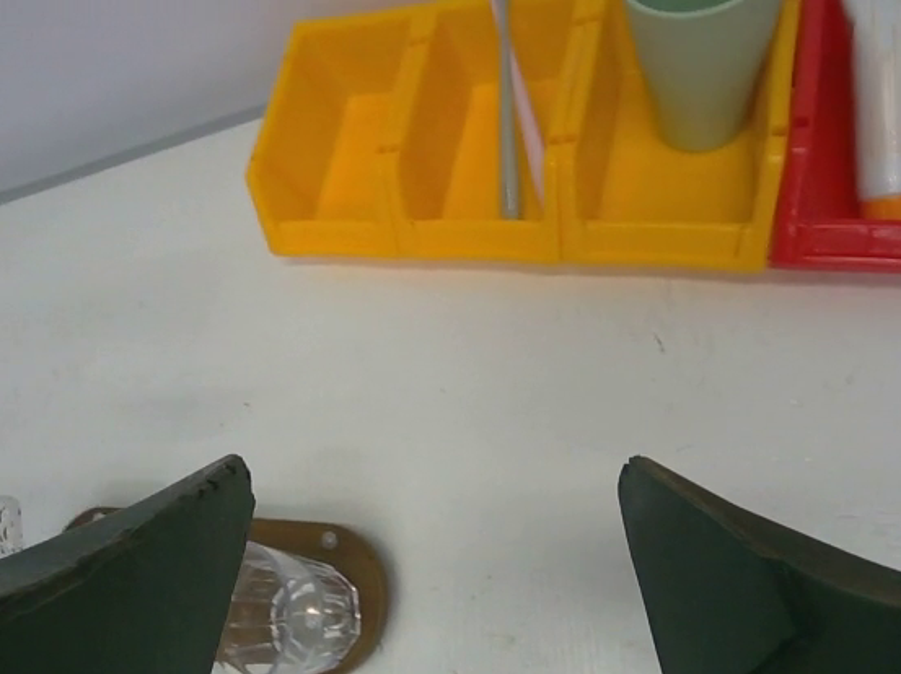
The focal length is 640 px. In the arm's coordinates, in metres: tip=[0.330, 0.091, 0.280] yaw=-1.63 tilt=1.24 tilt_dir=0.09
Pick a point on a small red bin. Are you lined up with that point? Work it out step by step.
Small red bin: pixel (821, 235)
Going straight down, the gripper lands at: (607, 557)
Error right in the picture ≈ 0.134 m
Error up in the picture ≈ 0.162 m
Picture right, in the arm's axes = (cos(yaw), sin(yaw)) = (cos(-1.63), sin(-1.63)) = (-0.059, -0.998)
Picture up, in the arm's axes = (-sin(yaw), cos(yaw)) = (0.998, -0.059)
Move = error right × picture right + error up × picture up = 0.134 × (-0.059, -0.998) + 0.162 × (0.998, -0.059) = (0.154, -0.143) m
Goal = tip + move = (0.330, 0.091) + (0.154, -0.143) = (0.484, -0.052) m
Distance to move = √(0.154² + (-0.143)²) = 0.210 m
Lined up (within 0.02 m)? 0.210 ≥ 0.02, so no
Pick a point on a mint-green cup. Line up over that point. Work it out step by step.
Mint-green cup: pixel (703, 49)
Going straight down, the gripper lands at: (607, 557)
Error right in the picture ≈ 0.086 m
Error up in the picture ≈ 0.254 m
Picture right, in the arm's axes = (cos(yaw), sin(yaw)) = (cos(-1.63), sin(-1.63)) = (-0.059, -0.998)
Picture up, in the arm's axes = (-sin(yaw), cos(yaw)) = (0.998, -0.059)
Move = error right × picture right + error up × picture up = 0.086 × (-0.059, -0.998) + 0.254 × (0.998, -0.059) = (0.248, -0.101) m
Goal = tip + move = (0.330, 0.091) + (0.248, -0.101) = (0.578, -0.010) m
Distance to move = √(0.248² + (-0.101)²) = 0.268 m
Lined up before moving (within 0.02 m)? 0.268 ≥ 0.02, so no
